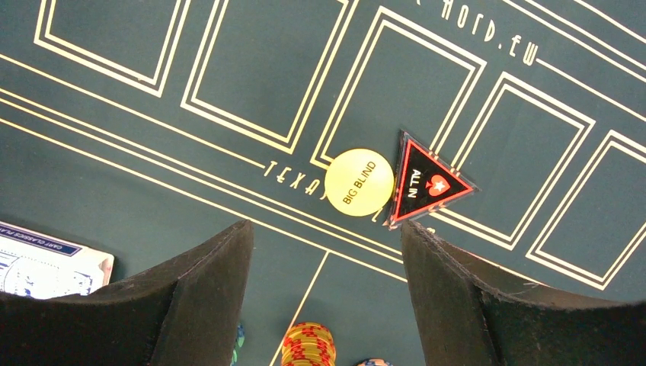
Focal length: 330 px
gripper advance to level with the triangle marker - 0.076 meters
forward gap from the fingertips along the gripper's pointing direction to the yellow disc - 0.080 meters
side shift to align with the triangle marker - 0.071 meters to the right
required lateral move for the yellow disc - Right
